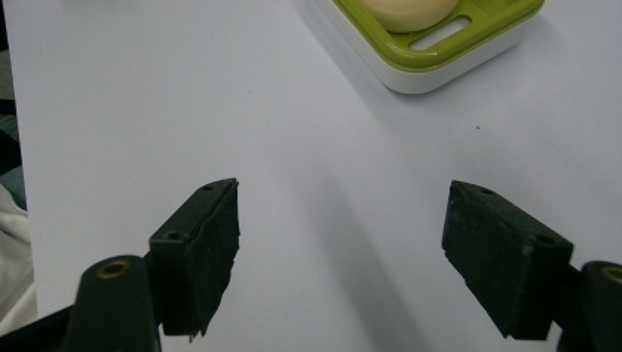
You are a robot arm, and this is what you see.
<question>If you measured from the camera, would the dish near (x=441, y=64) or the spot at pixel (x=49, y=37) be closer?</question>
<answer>The dish near (x=441, y=64) is closest.</answer>
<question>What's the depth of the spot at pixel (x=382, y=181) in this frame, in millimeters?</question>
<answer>About 172mm from the camera.</answer>
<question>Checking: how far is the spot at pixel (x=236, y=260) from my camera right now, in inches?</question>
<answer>Estimated at 6.7in.</answer>
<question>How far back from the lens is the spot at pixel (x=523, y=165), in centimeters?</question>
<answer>Estimated at 16.2cm.</answer>
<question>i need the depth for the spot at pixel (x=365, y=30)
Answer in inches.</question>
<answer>6.7in or so.</answer>
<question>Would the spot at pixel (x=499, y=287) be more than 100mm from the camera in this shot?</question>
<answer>No.</answer>
